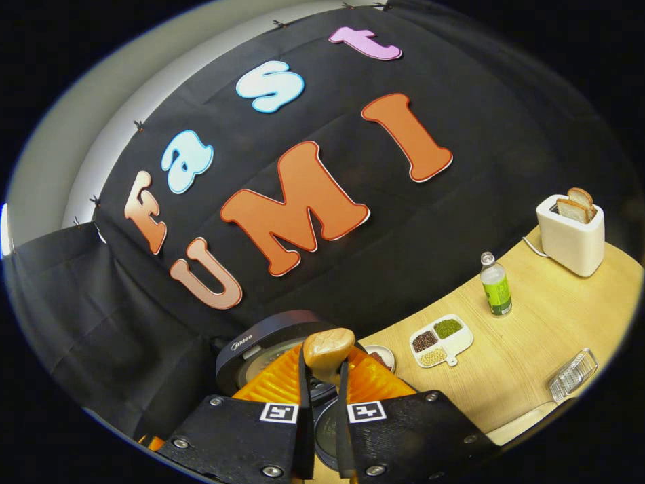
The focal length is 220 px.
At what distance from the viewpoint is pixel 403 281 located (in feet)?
2.17

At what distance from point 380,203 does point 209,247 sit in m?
0.58

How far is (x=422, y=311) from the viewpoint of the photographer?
64.1 cm

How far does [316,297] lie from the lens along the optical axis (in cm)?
70.5

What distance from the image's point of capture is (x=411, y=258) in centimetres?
63.7

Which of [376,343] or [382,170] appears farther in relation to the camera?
[376,343]

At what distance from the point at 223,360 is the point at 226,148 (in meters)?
0.65

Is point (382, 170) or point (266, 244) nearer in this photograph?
point (382, 170)

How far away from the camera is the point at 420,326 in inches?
22.98

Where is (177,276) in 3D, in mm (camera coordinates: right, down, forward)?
(-622, 163, 767)

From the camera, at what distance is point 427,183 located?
1.851 ft

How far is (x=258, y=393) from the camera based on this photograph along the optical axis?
73 mm

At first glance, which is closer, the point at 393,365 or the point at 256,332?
the point at 256,332

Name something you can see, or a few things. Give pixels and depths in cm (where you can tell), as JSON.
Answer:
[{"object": "green-labelled bottle", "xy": [496, 285], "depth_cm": 35.8}, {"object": "boxy white toaster", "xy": [570, 232]}]

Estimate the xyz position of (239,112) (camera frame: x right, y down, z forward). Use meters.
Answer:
(-0.263, -0.473, 0.538)

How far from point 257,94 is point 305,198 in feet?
1.44

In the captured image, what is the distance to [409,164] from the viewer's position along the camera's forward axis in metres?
0.55

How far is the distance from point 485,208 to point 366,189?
0.41m
